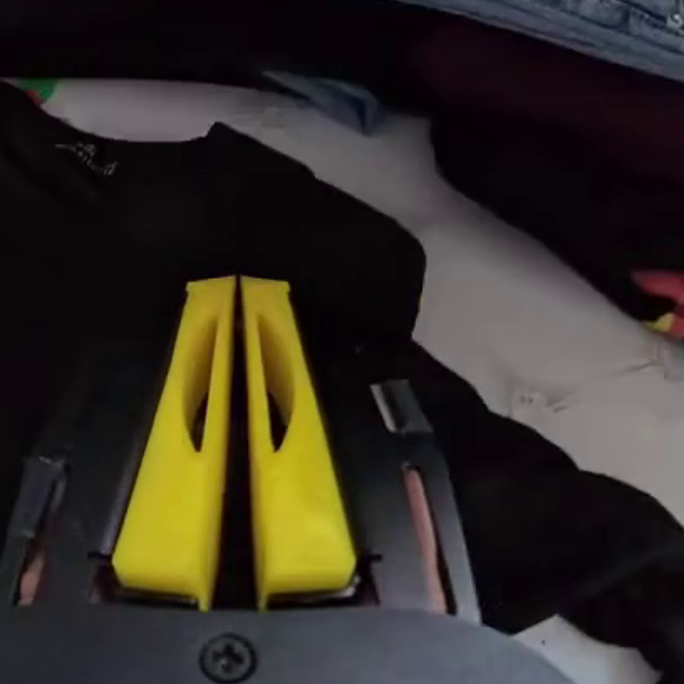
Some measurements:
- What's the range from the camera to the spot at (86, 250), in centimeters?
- 24.7 cm
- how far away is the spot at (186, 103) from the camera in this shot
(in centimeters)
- 31.2 cm
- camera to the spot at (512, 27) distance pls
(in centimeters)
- 19.5 cm
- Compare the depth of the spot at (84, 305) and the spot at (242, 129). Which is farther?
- The spot at (242, 129)
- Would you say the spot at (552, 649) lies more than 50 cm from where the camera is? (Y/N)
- N
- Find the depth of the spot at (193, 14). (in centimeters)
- 24.7 cm
